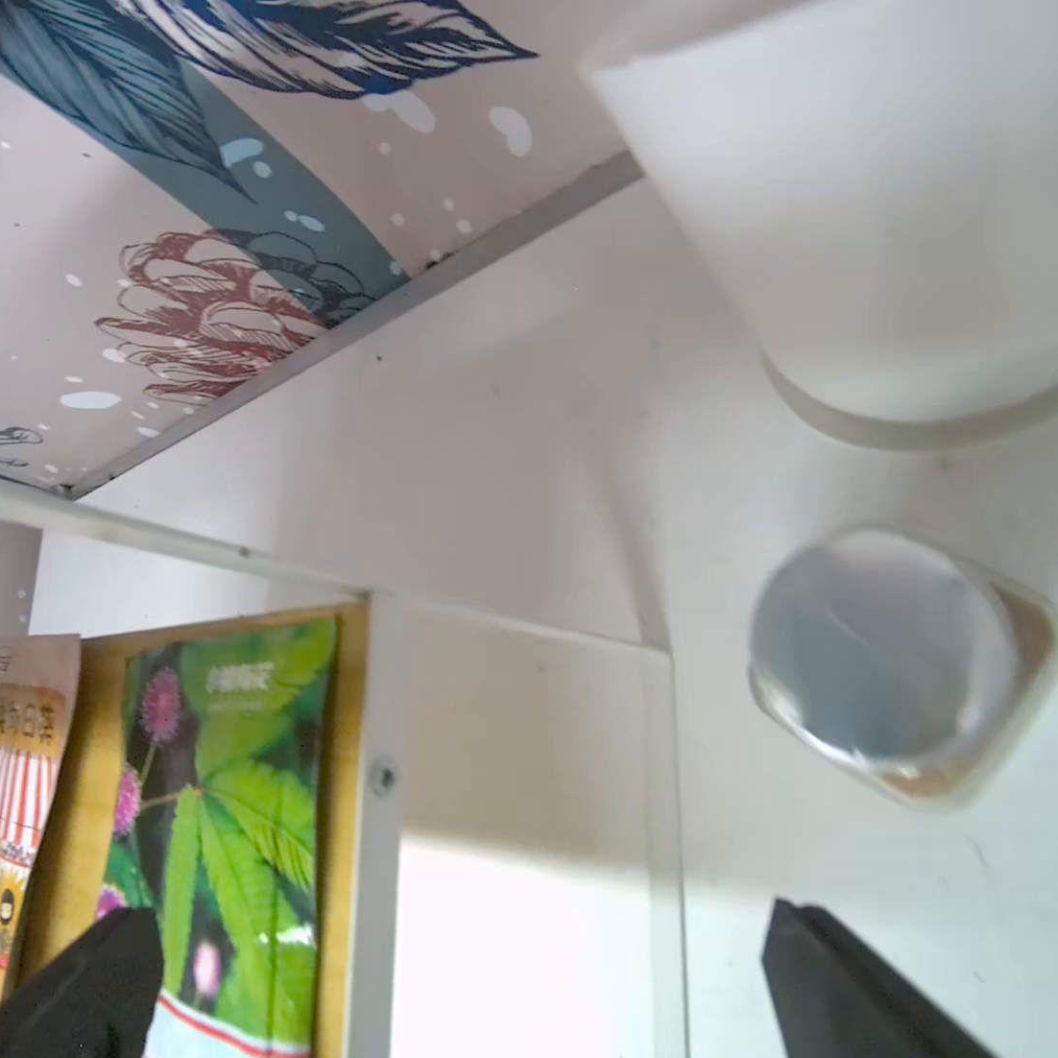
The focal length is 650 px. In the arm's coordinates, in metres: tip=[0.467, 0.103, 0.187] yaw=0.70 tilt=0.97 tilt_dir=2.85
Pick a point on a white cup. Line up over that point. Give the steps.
White cup: pixel (939, 178)
Spot straight below the gripper: (774, 852)
Offset right in the picture ≈ 0.074 m
Offset up in the picture ≈ 0.109 m
Picture right, in the arm's axes = (cos(yaw), sin(yaw)) = (cos(0.70), sin(0.70)) = (0.765, 0.644)
Picture up, in the arm's axes = (-sin(yaw), cos(yaw)) = (-0.644, 0.765)
Move = offset right · picture right + offset up · picture up = 0.074 · (0.765, 0.644) + 0.109 · (-0.644, 0.765) = (-0.014, 0.131) m
Target = tip + move = (0.467, 0.103) + (-0.014, 0.131) = (0.453, 0.234) m
Length of the move = √((-0.014)² + 0.131²) = 0.132 m
Lined up before the move (within 0.02 m)? 0.132 ≥ 0.02, so no
